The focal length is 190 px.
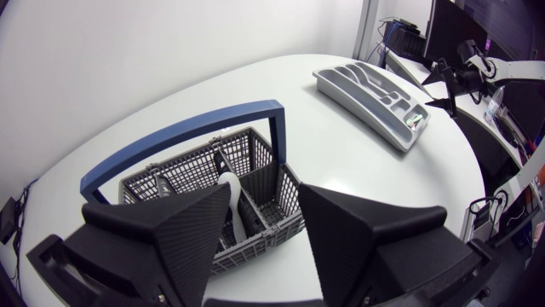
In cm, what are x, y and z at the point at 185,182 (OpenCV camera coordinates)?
(-12.7, 6.9, 28.6)

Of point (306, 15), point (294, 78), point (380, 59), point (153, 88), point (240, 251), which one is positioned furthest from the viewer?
point (380, 59)

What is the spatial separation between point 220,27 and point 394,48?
44.69 inches

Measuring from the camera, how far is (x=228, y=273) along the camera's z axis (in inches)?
9.35

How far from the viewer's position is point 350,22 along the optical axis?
98.0cm

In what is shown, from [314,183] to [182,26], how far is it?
0.560m

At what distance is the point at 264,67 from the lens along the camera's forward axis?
694 mm

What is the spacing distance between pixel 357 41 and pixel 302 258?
0.933m

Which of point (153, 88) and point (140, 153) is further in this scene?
point (153, 88)

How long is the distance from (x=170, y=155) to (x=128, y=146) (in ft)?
0.957

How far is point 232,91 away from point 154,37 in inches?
11.84

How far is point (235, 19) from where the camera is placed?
0.572 metres

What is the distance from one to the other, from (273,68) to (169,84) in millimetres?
381

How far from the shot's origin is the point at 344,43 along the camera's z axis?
106.6 centimetres

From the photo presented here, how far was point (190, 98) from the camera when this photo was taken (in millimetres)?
551

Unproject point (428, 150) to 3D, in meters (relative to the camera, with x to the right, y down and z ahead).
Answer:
(0.474, 0.033, 0.407)

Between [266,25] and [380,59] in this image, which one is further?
[380,59]

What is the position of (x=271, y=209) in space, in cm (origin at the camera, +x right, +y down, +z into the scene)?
(1.1, 11.7, 30.8)

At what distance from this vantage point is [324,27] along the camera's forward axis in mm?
873

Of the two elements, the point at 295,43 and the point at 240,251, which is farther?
the point at 295,43

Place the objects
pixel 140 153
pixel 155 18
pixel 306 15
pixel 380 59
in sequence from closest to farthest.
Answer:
pixel 140 153
pixel 155 18
pixel 306 15
pixel 380 59

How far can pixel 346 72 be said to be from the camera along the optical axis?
23.61 inches

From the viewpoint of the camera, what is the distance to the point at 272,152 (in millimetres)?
235
